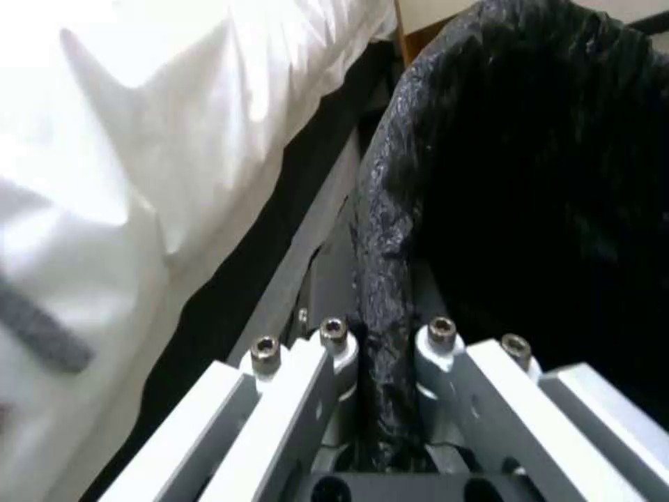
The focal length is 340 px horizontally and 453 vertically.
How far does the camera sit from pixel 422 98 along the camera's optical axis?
4.67 inches

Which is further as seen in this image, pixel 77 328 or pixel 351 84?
pixel 351 84

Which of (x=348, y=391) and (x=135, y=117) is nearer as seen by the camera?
(x=348, y=391)

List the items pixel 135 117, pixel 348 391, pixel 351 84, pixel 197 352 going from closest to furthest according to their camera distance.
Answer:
pixel 348 391, pixel 135 117, pixel 197 352, pixel 351 84

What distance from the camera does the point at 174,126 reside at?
282 mm

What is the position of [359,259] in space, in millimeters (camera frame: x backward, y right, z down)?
(-106, 8, 2)

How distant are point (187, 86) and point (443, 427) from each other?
0.973 feet

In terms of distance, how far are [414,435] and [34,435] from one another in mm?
208

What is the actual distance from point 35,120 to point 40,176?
0.03 metres

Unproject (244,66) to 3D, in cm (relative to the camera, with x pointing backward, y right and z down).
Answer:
(-36.5, -9.8, -14.8)

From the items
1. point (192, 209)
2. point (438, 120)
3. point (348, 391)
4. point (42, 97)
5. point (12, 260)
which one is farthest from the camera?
point (192, 209)

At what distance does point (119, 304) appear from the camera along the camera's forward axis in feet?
0.74

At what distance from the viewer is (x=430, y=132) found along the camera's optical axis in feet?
0.39

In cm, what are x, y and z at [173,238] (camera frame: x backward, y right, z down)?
(-28.5, -13.6, -0.7)

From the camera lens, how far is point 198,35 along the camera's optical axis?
1.024ft

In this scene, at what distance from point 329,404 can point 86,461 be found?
24.1 centimetres

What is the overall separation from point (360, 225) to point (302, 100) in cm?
43.7

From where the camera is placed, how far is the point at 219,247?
0.37 m

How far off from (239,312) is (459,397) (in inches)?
15.32

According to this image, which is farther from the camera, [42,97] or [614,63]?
[42,97]

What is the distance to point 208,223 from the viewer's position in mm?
322

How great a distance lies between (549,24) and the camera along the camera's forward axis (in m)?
0.14

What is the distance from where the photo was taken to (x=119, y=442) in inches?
10.41
